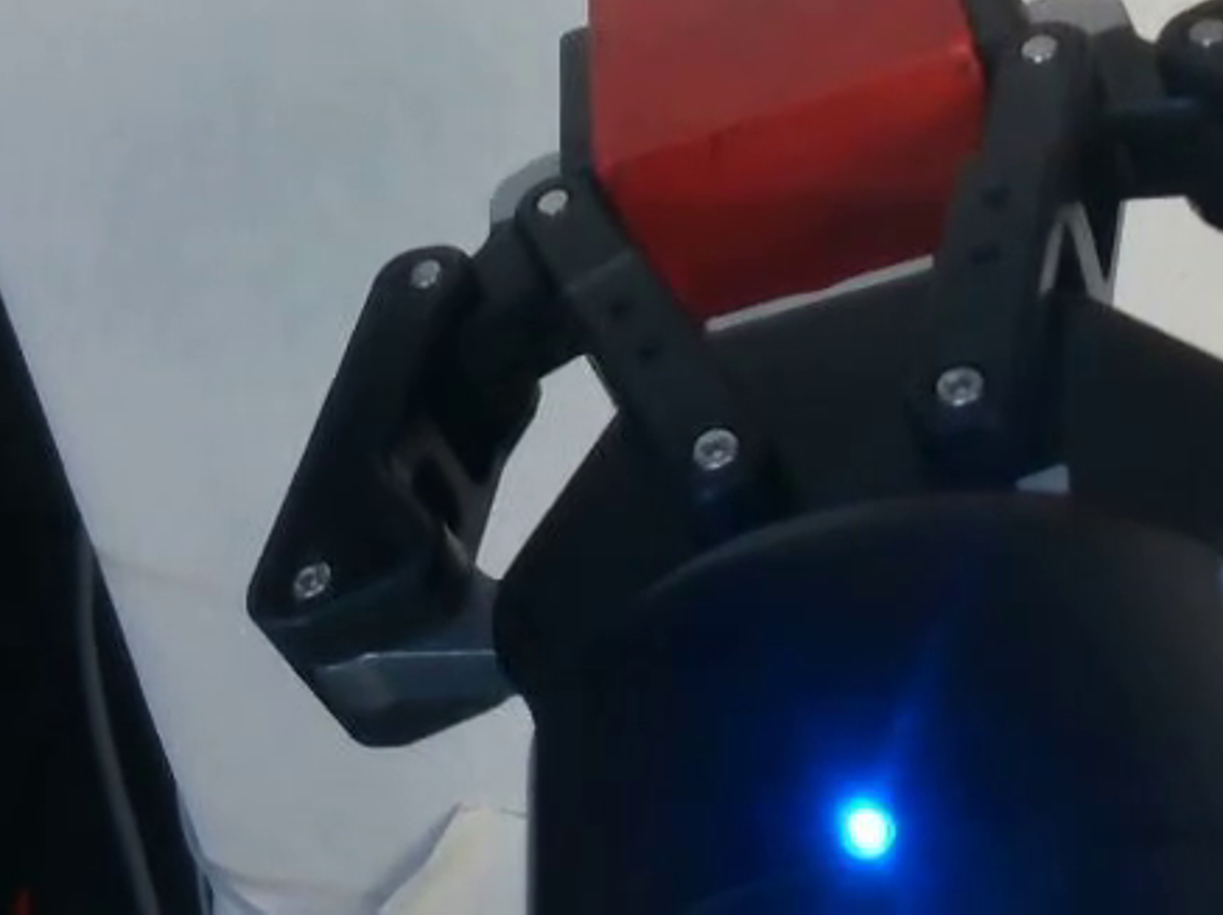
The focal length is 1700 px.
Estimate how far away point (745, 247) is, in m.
0.191
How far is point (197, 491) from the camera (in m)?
0.681
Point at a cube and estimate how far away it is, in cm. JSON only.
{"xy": [785, 88], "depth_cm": 18.1}
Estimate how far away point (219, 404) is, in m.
0.648
